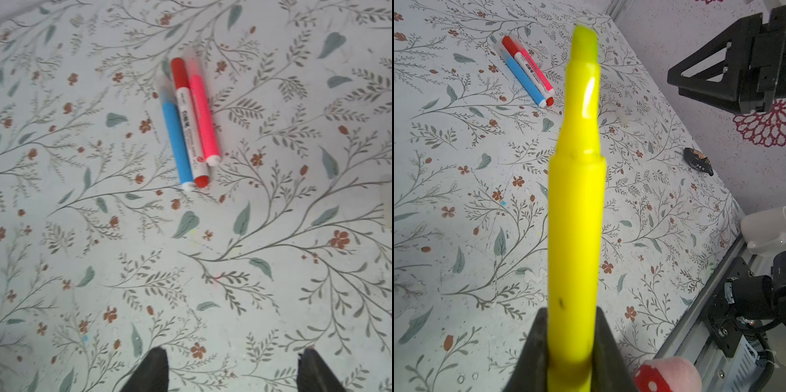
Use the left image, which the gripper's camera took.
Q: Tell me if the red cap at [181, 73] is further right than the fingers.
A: no
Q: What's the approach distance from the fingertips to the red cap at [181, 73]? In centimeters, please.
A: 27.1 cm
